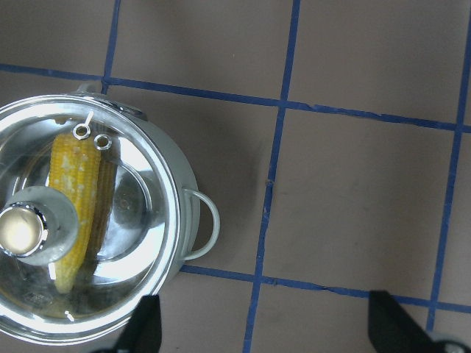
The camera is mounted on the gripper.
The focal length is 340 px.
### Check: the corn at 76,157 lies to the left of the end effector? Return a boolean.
true

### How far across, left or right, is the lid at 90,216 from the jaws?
180 mm left

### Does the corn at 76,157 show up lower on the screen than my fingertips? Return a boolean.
false

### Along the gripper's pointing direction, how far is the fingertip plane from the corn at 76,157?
about 221 mm

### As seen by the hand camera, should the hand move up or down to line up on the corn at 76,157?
up

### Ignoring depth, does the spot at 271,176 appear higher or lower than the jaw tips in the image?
higher

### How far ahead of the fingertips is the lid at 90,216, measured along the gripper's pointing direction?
about 230 mm

